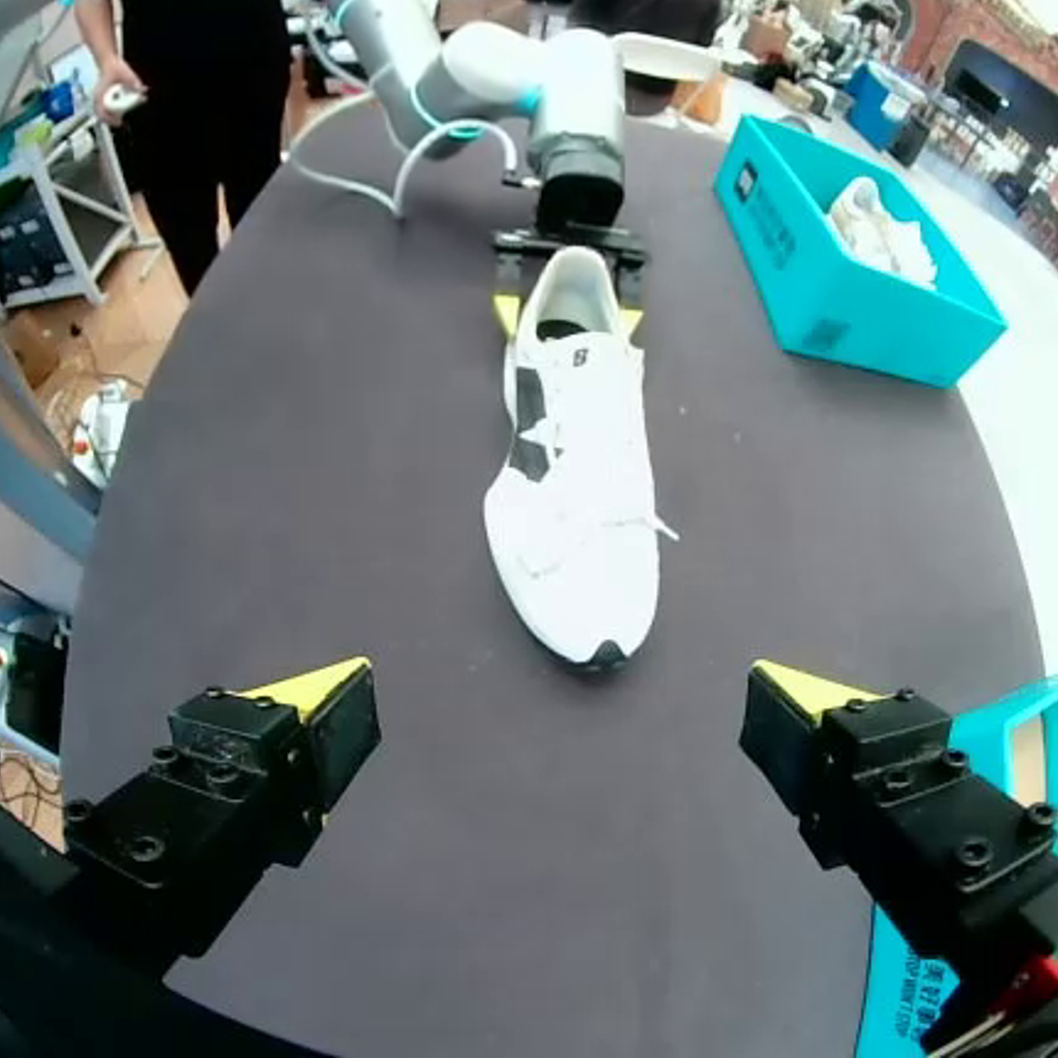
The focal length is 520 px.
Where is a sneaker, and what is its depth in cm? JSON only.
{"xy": [572, 522], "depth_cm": 30.6}
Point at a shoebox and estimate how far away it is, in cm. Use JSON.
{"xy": [835, 308], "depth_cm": 45.9}
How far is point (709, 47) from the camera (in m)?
1.272
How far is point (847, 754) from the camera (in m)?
0.065
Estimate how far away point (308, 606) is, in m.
0.317
